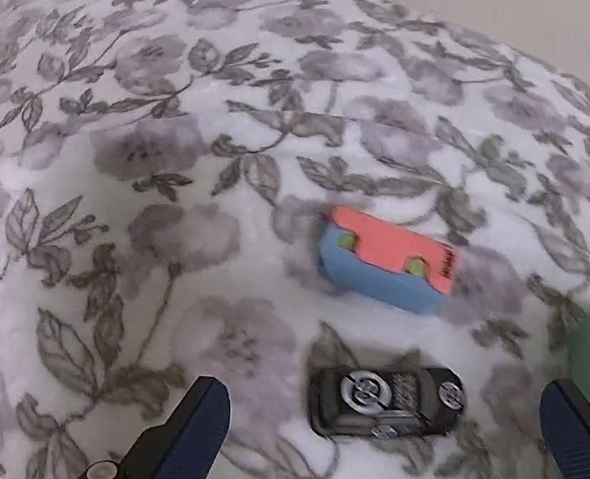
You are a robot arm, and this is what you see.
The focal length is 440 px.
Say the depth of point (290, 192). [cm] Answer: Point (290, 192) sits about 26.1 cm away.
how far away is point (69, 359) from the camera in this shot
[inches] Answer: The camera is 7.9 in from point (69, 359).
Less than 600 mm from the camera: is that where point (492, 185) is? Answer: yep
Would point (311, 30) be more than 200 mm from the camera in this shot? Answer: yep
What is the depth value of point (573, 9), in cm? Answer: Point (573, 9) sits about 33.7 cm away.
